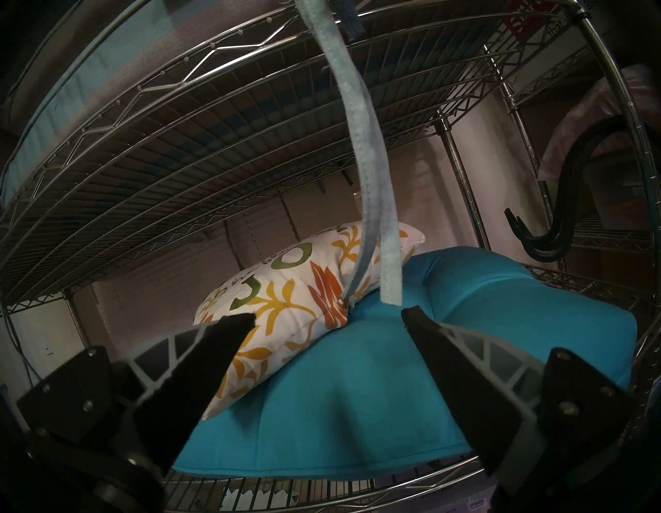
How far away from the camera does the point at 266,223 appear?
73.6 centimetres

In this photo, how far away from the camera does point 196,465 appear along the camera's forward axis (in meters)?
0.202

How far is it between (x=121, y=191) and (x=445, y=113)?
0.621 m

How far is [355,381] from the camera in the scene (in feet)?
0.647

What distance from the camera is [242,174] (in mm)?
420

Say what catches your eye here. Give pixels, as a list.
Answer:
- pale-blue tie strap (361, 161)

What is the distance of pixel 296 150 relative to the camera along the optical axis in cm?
40.9

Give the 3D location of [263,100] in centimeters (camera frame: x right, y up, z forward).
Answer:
(-6.3, 14.8, 23.7)

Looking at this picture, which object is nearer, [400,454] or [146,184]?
[400,454]

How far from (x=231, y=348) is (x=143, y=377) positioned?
0.042 meters

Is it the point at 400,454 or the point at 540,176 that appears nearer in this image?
the point at 400,454

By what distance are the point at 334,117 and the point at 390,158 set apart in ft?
1.217

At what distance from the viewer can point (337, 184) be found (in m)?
0.684

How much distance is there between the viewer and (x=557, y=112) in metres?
0.505

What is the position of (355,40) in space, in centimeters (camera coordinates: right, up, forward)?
(2.4, 17.4, 18.9)

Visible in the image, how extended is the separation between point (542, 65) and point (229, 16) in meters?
0.641

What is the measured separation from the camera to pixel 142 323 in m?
0.793

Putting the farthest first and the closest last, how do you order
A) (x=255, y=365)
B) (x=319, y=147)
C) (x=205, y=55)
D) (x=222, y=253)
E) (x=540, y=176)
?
(x=222, y=253) > (x=540, y=176) > (x=319, y=147) > (x=255, y=365) > (x=205, y=55)
